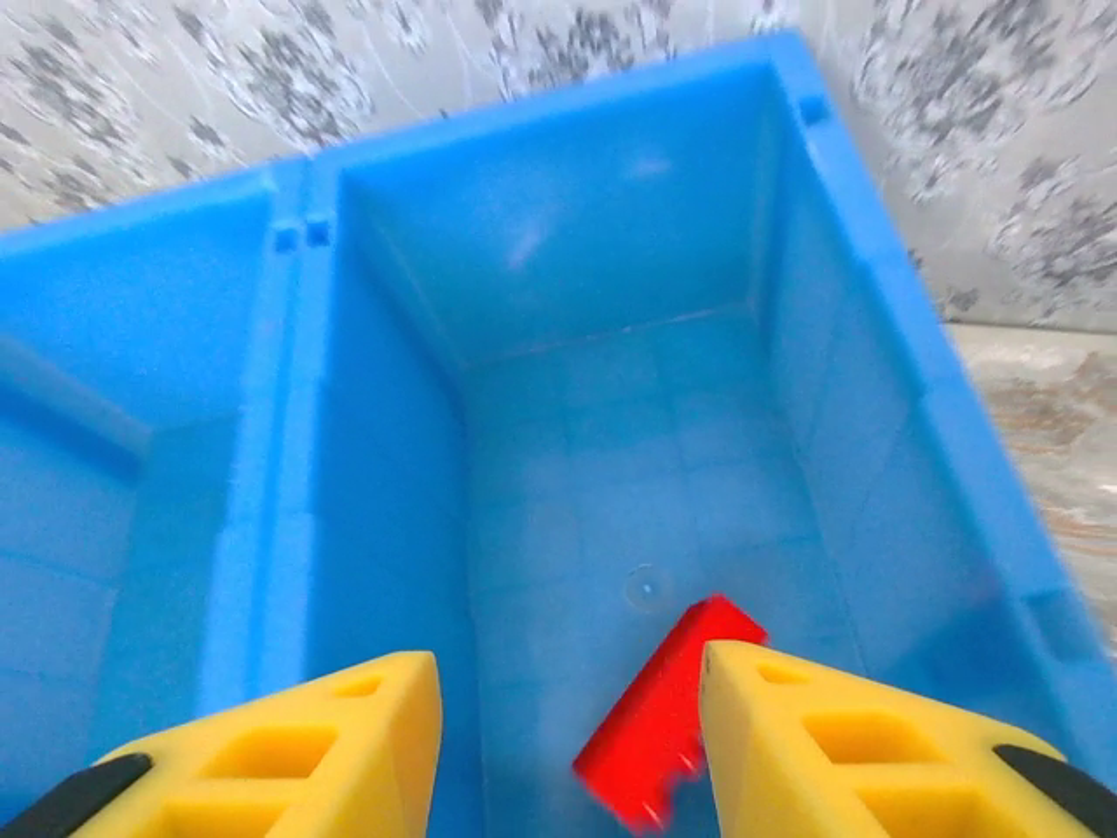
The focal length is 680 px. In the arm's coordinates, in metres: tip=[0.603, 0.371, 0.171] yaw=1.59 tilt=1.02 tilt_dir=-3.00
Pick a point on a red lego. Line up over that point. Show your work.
Red lego: at (646, 746)
Where the gripper would land: (648, 760)
Offset right in the image ≈ 0.000 m
Offset up in the image ≈ 0.004 m
Image right, in the arm's axes = (cos(yaw), sin(yaw)) = (cos(1.59), sin(1.59)) = (-0.019, 1.000)
Image up, in the arm's axes = (-sin(yaw), cos(yaw)) = (-1.000, -0.019)
Move = offset right * image right + offset up * image up = 0.000 * (-0.019, 1.000) + 0.004 * (-1.000, -0.019) = (-0.004, 0.000) m
Target = tip + move = (0.603, 0.371) + (-0.004, 0.000) = (0.599, 0.371) m
Distance to move = sqrt((-0.004)^2 + 0.000^2) = 0.004 m
Lined up already (within 0.02 m)? 0.004 < 0.02, so yes
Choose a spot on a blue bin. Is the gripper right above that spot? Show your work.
Blue bin: at (486, 388)
Where the gripper would land: (648, 760)
Offset right in the image ≈ -0.059 m
Offset up in the image ≈ 0.146 m
Image right, in the arm's axes = (cos(yaw), sin(yaw)) = (cos(1.59), sin(1.59)) = (-0.019, 1.000)
Image up, in the arm's axes = (-sin(yaw), cos(yaw)) = (-1.000, -0.019)
Move = offset right * image right + offset up * image up = -0.059 * (-0.019, 1.000) + 0.146 * (-1.000, -0.019) = (-0.145, -0.062) m
Target = tip + move = (0.603, 0.371) + (-0.145, -0.062) = (0.458, 0.309) m
Distance to move = sqrt((-0.145)^2 + (-0.062)^2) = 0.158 m
Lined up (within 0.02 m)? 0.158 >= 0.02, so no
